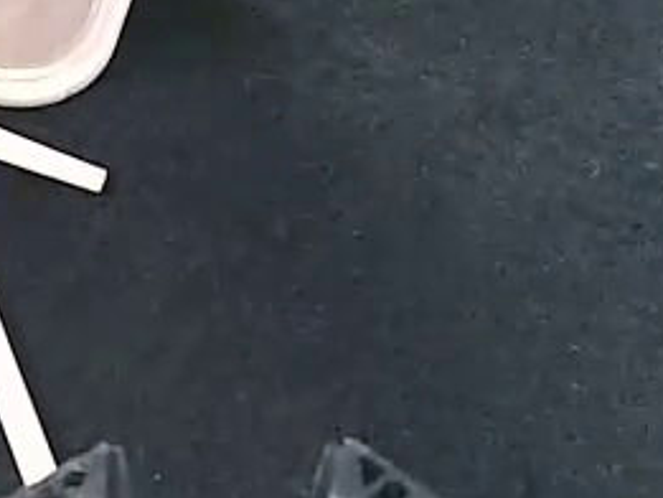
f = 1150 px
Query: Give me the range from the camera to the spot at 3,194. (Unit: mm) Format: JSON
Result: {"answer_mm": 199}
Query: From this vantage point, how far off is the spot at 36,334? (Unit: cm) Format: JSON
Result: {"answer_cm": 18.9}
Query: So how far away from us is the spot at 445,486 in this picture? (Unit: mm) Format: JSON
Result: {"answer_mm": 190}
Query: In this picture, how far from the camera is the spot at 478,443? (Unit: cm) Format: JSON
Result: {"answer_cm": 19.4}
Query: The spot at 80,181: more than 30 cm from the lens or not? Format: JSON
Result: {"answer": false}
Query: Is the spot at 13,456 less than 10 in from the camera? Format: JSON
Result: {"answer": true}
